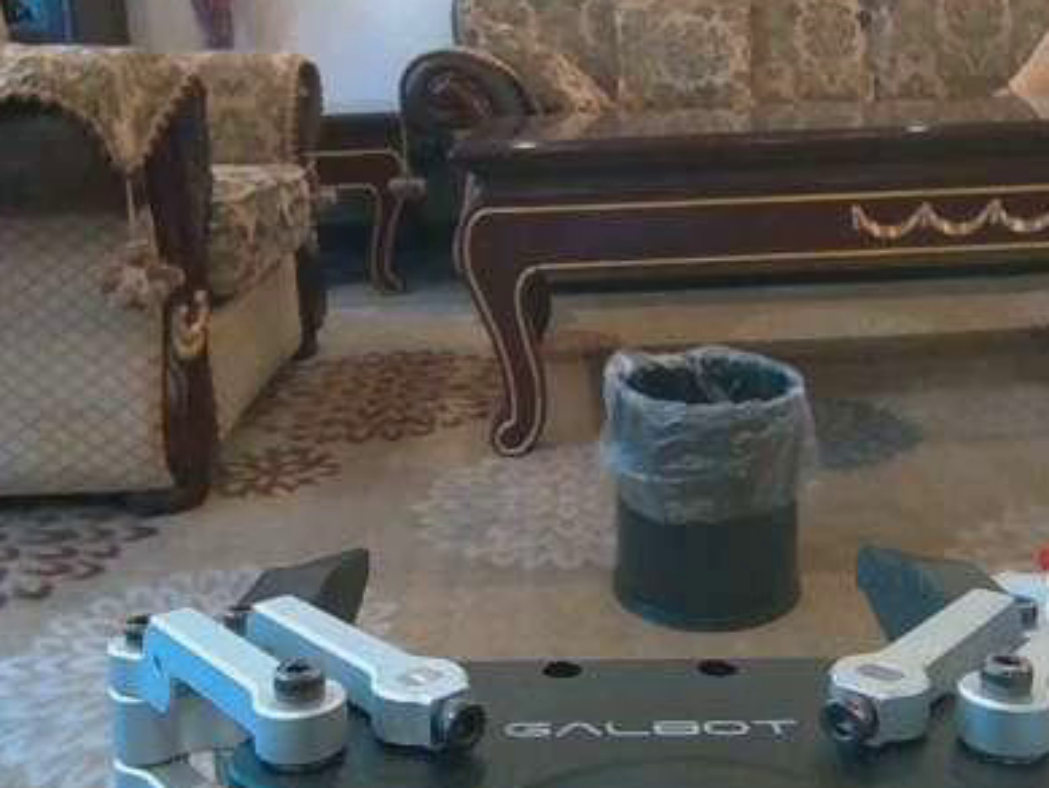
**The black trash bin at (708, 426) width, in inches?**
8.1 in

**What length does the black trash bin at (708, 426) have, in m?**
0.346 m

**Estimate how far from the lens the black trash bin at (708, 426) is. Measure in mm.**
1136 mm

